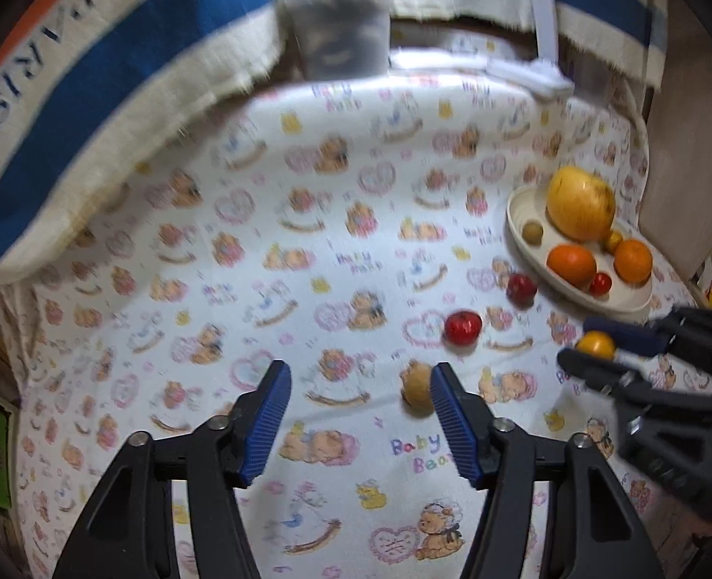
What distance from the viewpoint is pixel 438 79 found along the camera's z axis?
0.644 feet

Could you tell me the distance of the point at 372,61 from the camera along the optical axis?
183mm

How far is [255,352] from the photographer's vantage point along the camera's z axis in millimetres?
204

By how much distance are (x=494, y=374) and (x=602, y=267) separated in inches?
7.68

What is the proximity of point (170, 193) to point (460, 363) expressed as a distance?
10.60 inches

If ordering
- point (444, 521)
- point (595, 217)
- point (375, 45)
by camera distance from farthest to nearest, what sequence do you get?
1. point (595, 217)
2. point (375, 45)
3. point (444, 521)

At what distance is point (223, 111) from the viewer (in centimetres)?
17.2

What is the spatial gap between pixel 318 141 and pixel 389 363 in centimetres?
17.8

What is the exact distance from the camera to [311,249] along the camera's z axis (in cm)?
26.7

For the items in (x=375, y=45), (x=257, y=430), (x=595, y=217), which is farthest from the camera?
(x=595, y=217)

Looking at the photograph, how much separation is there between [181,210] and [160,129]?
0.305 ft

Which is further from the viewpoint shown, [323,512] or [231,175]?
[231,175]

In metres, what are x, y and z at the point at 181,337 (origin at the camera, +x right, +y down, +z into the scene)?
(-0.152, 0.041, 0.216)

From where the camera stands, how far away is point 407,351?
0.648 feet

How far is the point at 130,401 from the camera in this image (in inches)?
6.88

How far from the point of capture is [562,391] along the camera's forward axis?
0.531 feet

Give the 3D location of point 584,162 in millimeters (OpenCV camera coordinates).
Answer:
(308, -172, 270)

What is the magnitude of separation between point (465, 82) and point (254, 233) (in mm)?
241

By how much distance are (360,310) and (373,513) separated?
0.146m

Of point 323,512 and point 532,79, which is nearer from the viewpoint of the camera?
point 323,512

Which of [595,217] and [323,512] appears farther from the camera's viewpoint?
[595,217]

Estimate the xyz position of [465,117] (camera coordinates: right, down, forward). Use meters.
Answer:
(0.099, -0.157, 0.217)

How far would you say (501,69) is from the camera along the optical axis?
0.207 m
